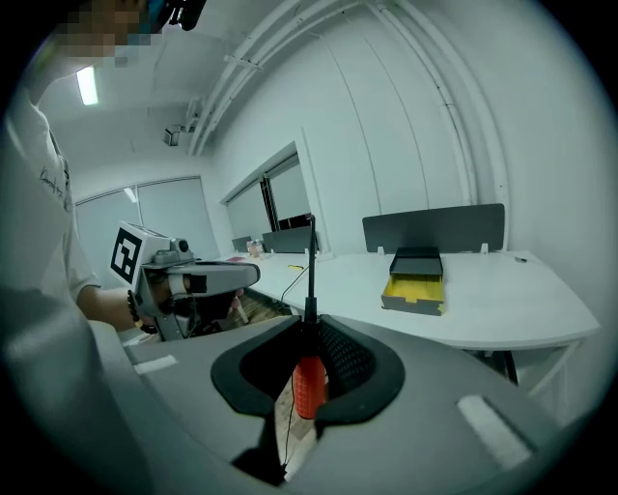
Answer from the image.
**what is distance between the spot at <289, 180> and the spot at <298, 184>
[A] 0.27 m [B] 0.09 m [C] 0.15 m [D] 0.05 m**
[C]

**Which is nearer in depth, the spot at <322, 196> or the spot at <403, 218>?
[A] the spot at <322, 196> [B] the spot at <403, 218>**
[B]

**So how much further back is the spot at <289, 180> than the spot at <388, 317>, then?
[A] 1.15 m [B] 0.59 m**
[A]

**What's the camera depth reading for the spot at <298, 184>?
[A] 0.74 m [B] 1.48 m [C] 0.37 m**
[B]

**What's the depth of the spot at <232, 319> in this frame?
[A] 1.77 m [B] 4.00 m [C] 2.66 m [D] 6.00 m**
[A]

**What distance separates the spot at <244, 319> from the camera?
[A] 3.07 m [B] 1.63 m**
[B]

